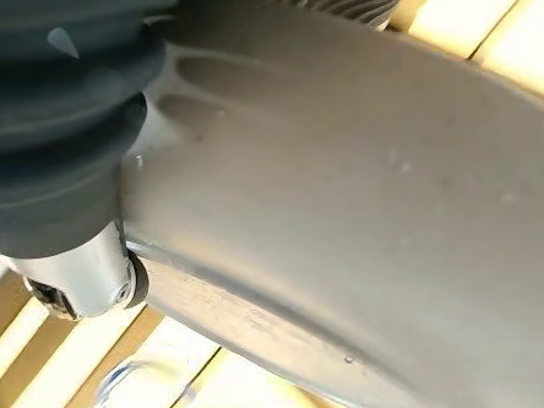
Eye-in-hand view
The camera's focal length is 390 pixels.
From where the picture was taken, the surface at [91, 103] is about 5.0 centimeters away.
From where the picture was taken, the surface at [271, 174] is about 6.3 centimeters away.
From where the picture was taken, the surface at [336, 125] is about 6.1 centimeters away.
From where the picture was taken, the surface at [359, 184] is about 6.3 centimeters away.
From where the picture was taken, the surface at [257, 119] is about 6.2 centimeters away.
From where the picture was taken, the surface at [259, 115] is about 6.1 centimeters away.
